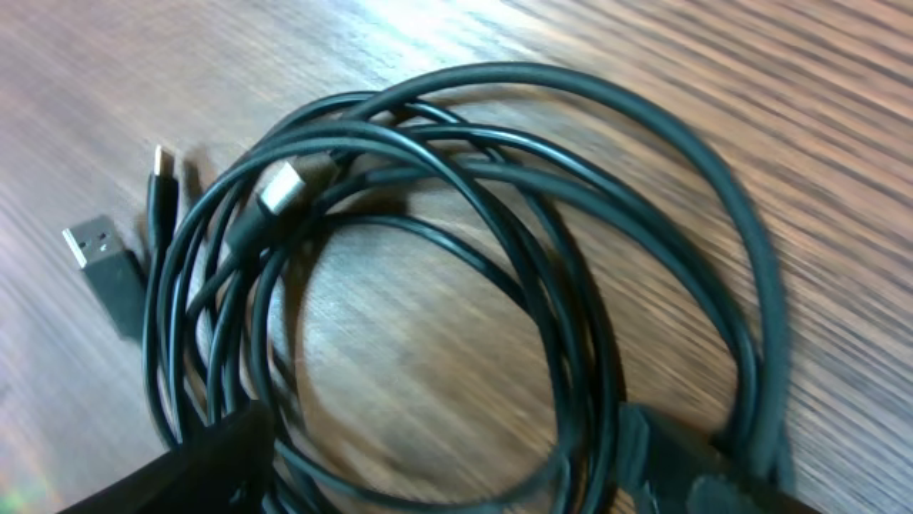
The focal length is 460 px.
Please work out how wide the dark USB plug at (109, 264) is. Report lengths in cm.
Answer: 1.5
